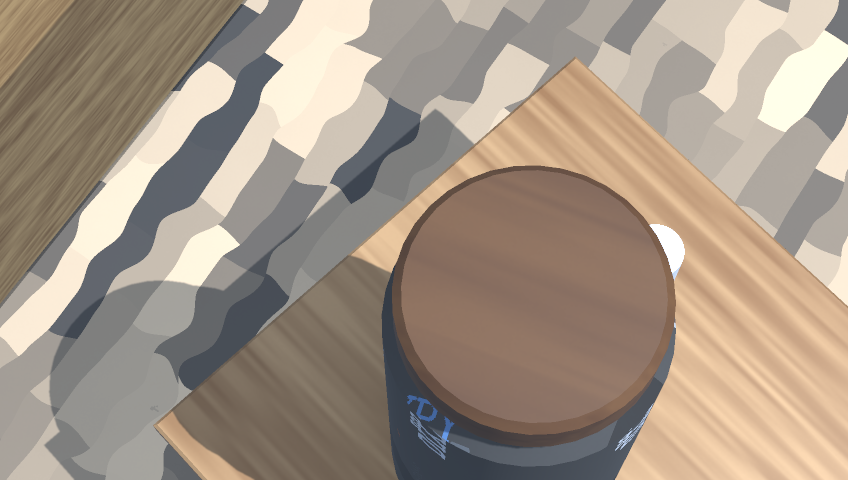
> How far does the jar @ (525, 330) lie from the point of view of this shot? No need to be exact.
13 inches
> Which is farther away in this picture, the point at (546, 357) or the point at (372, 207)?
The point at (372, 207)
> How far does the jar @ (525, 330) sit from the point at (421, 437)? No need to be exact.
2 inches
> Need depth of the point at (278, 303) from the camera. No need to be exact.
24 inches
